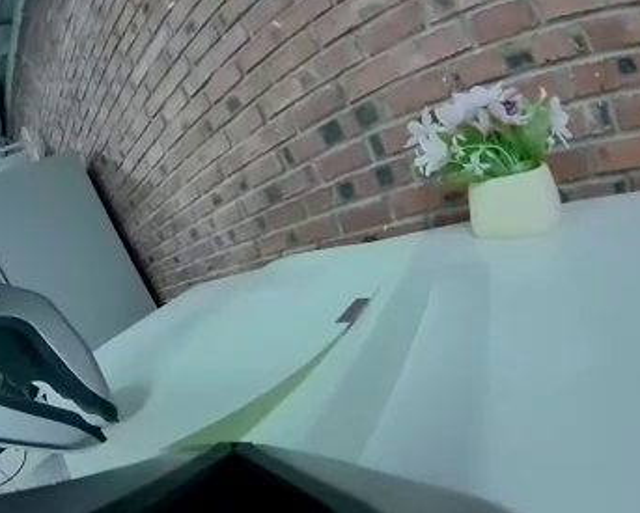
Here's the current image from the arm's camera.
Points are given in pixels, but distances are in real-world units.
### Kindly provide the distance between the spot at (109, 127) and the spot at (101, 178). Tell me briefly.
Somewhere around 27.6 centimetres.

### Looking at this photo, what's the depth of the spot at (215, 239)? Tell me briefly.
I'd say 83.6 centimetres.

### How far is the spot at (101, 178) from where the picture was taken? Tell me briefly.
Close to 100.3 centimetres.

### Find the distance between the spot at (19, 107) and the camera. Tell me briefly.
114.6 centimetres from the camera.

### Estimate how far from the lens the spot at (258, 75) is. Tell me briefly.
57.3 centimetres.

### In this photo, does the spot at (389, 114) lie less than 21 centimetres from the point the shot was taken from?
no

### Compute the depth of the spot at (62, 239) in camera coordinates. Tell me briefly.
It's roughly 78.5 centimetres from the lens.

